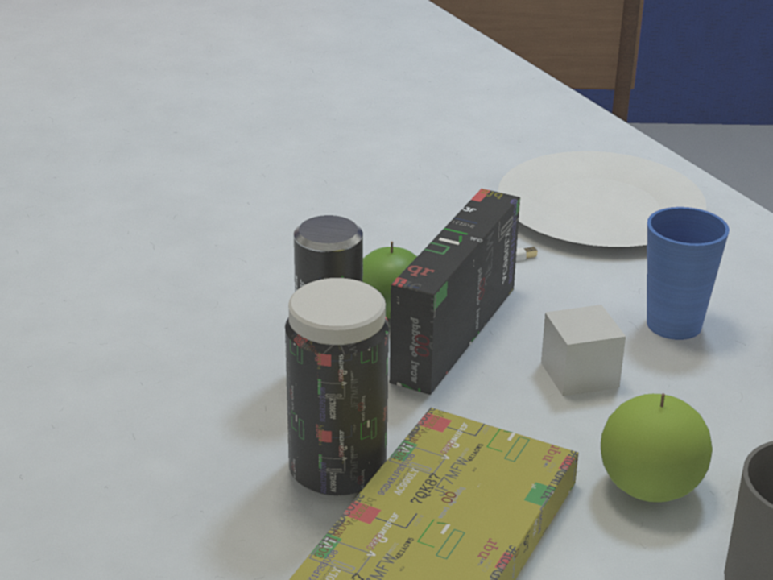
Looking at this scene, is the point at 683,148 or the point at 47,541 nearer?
the point at 47,541

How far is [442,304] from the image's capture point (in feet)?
3.586

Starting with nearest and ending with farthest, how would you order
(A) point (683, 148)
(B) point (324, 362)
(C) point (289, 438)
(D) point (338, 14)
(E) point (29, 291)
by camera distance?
(B) point (324, 362)
(C) point (289, 438)
(E) point (29, 291)
(D) point (338, 14)
(A) point (683, 148)

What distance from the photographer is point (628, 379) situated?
3.750 ft

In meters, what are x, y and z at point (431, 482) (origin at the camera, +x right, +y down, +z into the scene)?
(0.031, 0.134, 0.979)

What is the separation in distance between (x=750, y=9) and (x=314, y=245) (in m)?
2.843

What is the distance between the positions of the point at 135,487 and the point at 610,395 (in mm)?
379

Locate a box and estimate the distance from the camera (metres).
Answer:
(452, 290), 1.108 metres

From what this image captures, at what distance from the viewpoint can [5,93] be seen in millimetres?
1619

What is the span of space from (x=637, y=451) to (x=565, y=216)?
44.0 centimetres

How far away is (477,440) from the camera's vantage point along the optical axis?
40.23 inches

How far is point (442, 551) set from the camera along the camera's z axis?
3.016 ft

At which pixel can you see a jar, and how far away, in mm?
[336,385], 955 mm

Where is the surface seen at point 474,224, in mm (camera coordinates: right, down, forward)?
(73, -54, 1168)

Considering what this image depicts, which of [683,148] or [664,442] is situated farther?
[683,148]

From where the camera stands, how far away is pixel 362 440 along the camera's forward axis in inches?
38.79

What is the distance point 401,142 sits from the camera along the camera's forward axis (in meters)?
1.519

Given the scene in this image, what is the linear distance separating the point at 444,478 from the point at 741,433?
0.828 ft

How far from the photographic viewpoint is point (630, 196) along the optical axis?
1.409 metres
